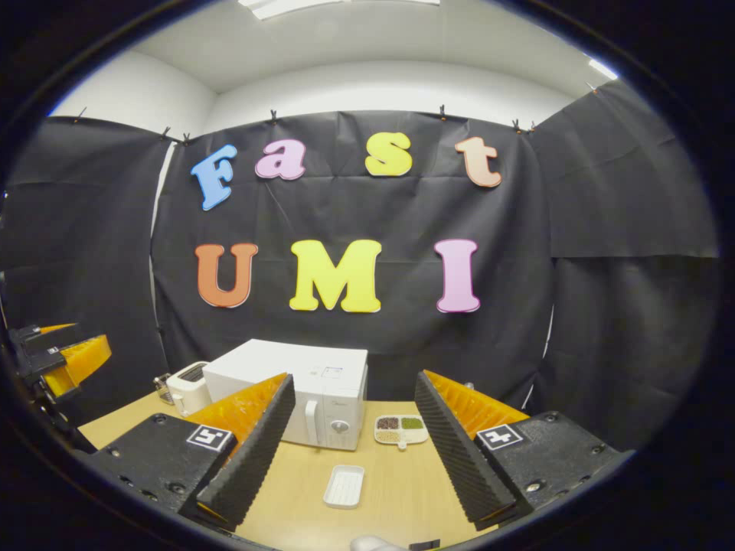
closer to camera (the white toaster at <187, 387> vs point <174, 291>) - the white toaster at <187, 387>
point <514, 178> observed depth - 0.86 metres
camera-to-point <415, 107> distance - 0.91 metres
Distance (point <415, 107>, the white toaster at <187, 387>) - 1.56 metres
